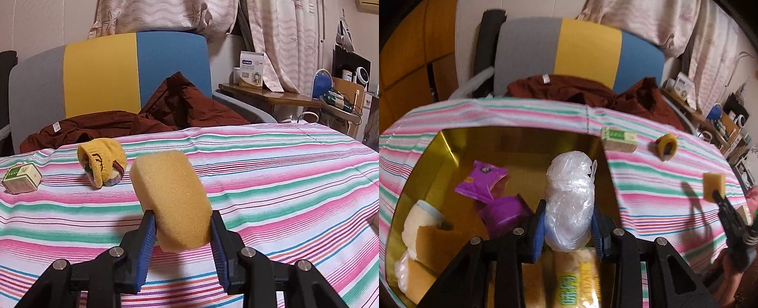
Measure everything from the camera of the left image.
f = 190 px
What's the distance to the yellow sponge at pixel column 173, row 199 from the camera position? A rough figure will do.
=> around 0.11 metres
Tell me the distance between the camera and the striped tablecloth at pixel column 279, row 171. A rough figure will do.
=> around 0.29 metres
the depth at pixel column 325, row 132? A rough figure will do.
=> around 0.50 metres
Pixel column 306, row 87 and pixel column 151, row 287: which of them is farther from the lens?
=> pixel column 306, row 87
I want to know how far pixel column 136, row 33 is from the camera. A rough figure will do.
=> around 0.82 metres
what is distance of pixel column 23, row 200 to the camera
A rough figure will do.
=> around 0.19 metres
How far apart are the striped tablecloth at pixel column 279, row 171 and the yellow sponge at pixel column 173, row 199 in real space, point to point? A rough figure will do.
=> around 0.24 metres
